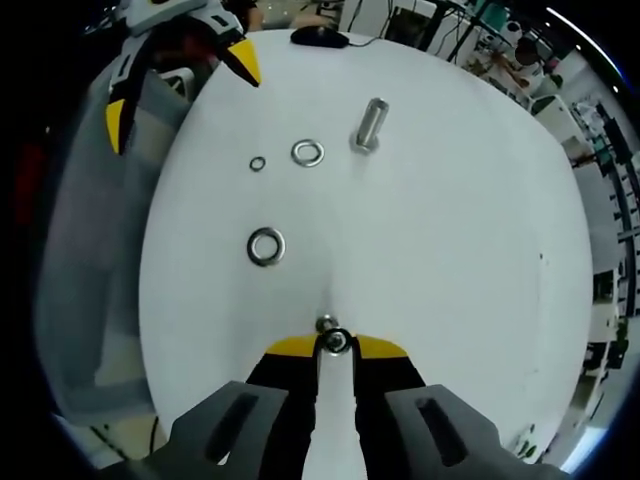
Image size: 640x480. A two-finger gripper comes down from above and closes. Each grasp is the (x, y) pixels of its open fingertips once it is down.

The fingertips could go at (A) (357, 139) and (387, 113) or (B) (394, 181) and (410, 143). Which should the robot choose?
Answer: A

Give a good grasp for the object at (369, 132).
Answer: [[338, 117], [401, 135]]

